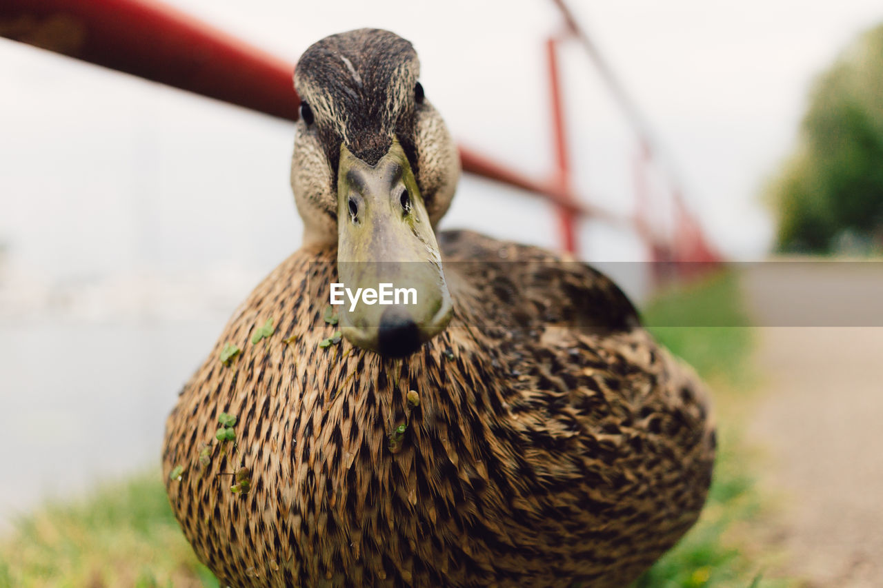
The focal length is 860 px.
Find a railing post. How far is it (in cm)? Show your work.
Pixel: (560, 149)
Opposite edges: (551, 38), (570, 251)
Span in pixels = √((570 - 551)² + (251 - 38)²) = 214 px
Real span ≈ 60.0 cm
Depth = focal length · real span / span in pixels = 860 · 60.0 / 214 = 241.1 cm
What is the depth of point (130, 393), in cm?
155.4
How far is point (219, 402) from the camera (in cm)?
87.0
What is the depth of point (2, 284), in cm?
134.3
